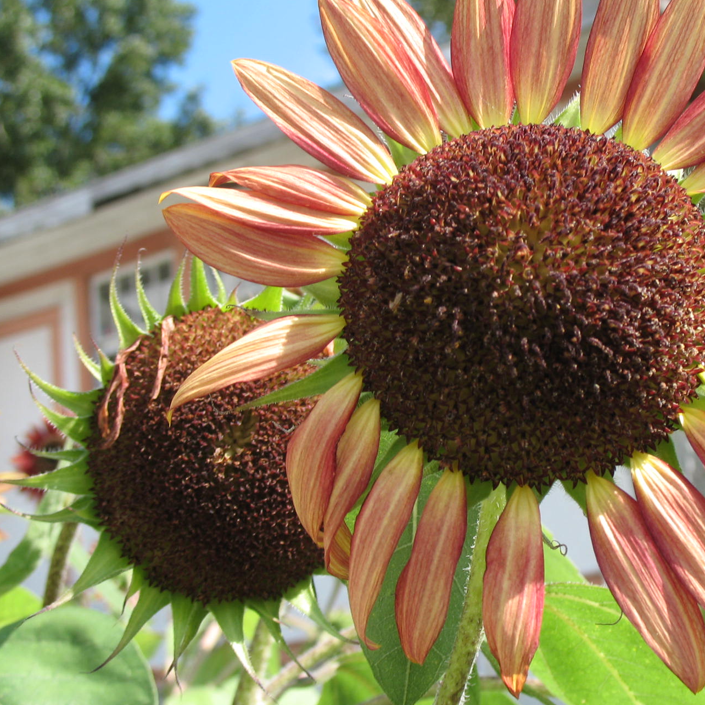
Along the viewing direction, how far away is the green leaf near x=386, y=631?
34.1 centimetres.
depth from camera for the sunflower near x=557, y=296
34.3 centimetres.
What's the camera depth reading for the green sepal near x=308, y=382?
35.4 centimetres.
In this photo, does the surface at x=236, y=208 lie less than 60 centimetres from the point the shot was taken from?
Yes.
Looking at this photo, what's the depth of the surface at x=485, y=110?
37.3 centimetres.
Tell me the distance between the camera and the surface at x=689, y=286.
35.6 centimetres.
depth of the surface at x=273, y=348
34.0 centimetres.
